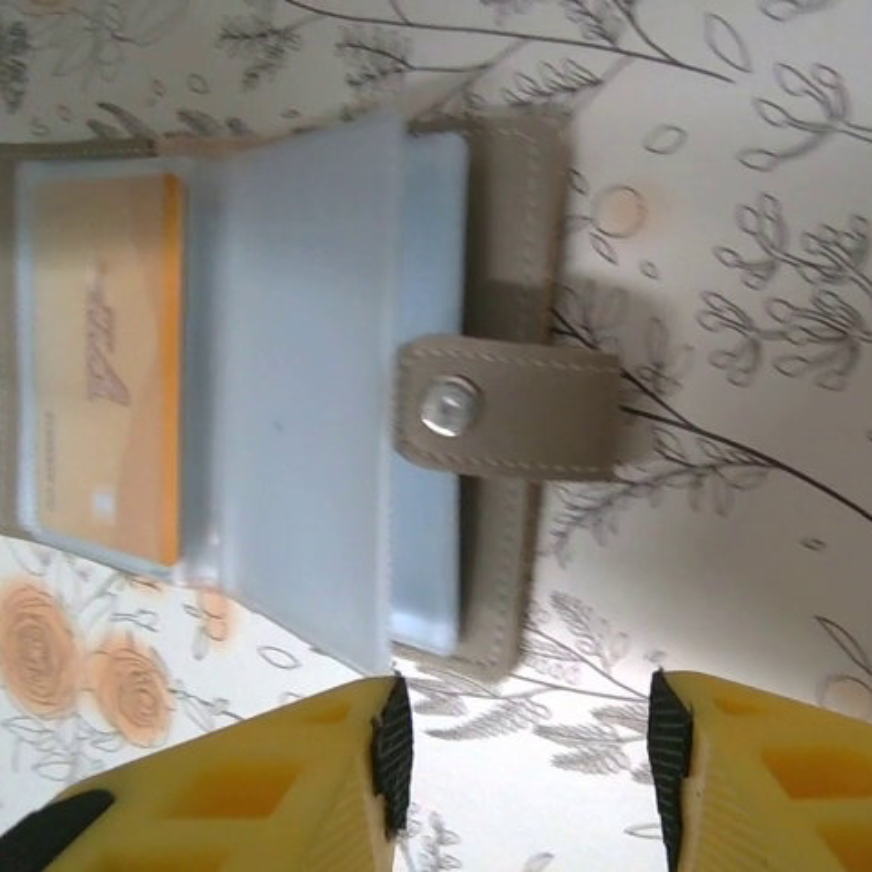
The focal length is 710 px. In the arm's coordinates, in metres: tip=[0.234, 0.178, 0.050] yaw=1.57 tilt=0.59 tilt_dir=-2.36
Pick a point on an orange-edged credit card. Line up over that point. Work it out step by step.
Orange-edged credit card: at (104, 235)
Spot straight below the gripper: (621, 623)
Error right in the image ≈ -0.118 m
Error up in the image ≈ 0.082 m
Image right, in the arm's axes = (cos(yaw), sin(yaw)) = (cos(1.57), sin(1.57)) = (0.001, 1.000)
Image up, in the arm's axes = (-sin(yaw), cos(yaw)) = (-1.000, 0.001)
Move = error right · image right + error up · image up = -0.118 · (0.001, 1.000) + 0.082 · (-1.000, 0.001) = (-0.082, -0.118) m
Goal = tip + move = (0.234, 0.178) + (-0.082, -0.118) = (0.152, 0.060) m
Distance to move = √((-0.082)² + (-0.118)²) = 0.144 m
Lined up already (within 0.02 m)? 0.144 ≥ 0.02, so no
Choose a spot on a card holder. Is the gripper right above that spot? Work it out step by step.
Card holder: at (329, 240)
Spot straight below the gripper: (621, 623)
Error right in the image ≈ -0.050 m
Error up in the image ≈ 0.072 m
Image right, in the arm's axes = (cos(yaw), sin(yaw)) = (cos(1.57), sin(1.57)) = (0.001, 1.000)
Image up, in the arm's axes = (-sin(yaw), cos(yaw)) = (-1.000, 0.001)
Move = error right · image right + error up · image up = -0.050 · (0.001, 1.000) + 0.072 · (-1.000, 0.001) = (-0.072, -0.050) m
Goal = tip + move = (0.234, 0.178) + (-0.072, -0.050) = (0.162, 0.128) m
Distance to move = √((-0.072)² + (-0.050)²) = 0.088 m
Lined up (within 0.02 m)? 0.088 ≥ 0.02, so no
